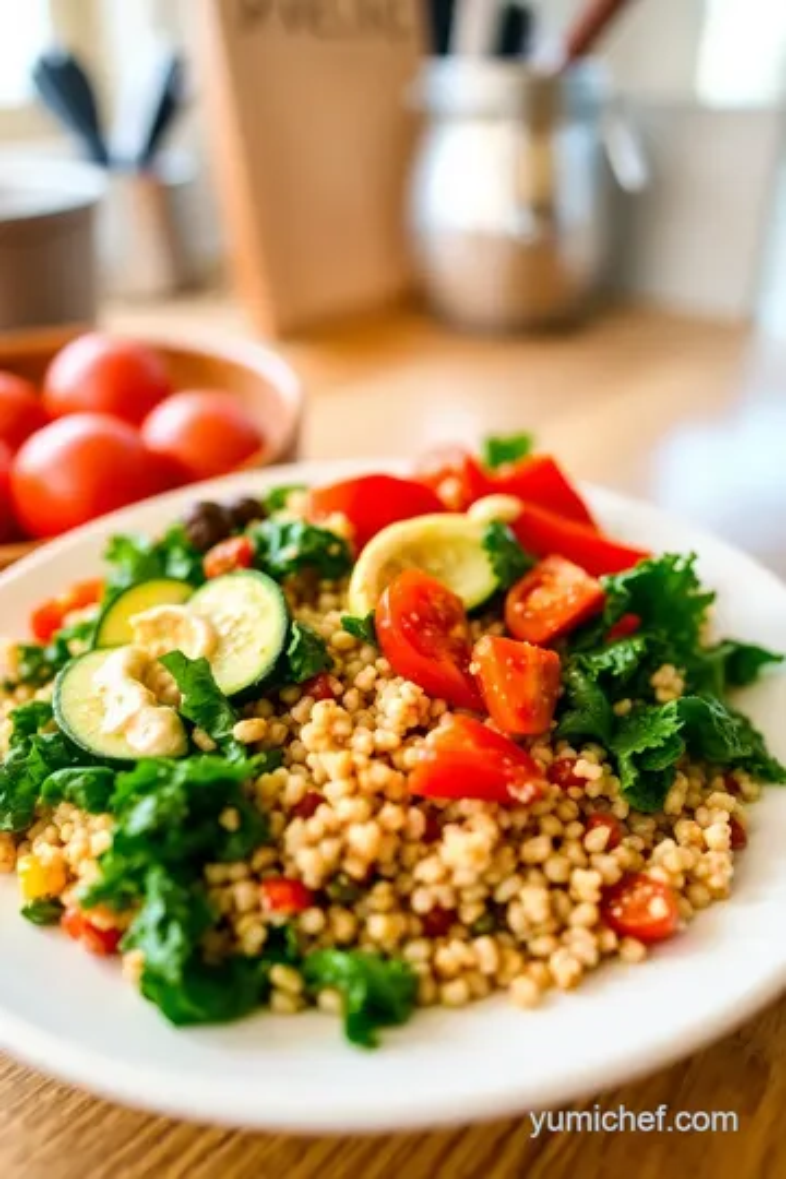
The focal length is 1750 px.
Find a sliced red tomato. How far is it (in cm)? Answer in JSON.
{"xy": [573, 542], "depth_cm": 64.7}
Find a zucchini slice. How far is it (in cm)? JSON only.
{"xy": [429, 555], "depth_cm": 62.2}
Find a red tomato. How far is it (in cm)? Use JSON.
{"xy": [79, 472], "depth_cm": 70.6}
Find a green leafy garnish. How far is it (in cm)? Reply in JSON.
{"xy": [365, 990], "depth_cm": 49.2}
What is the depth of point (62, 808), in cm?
55.4
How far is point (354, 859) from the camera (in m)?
0.519
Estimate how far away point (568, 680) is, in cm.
57.9
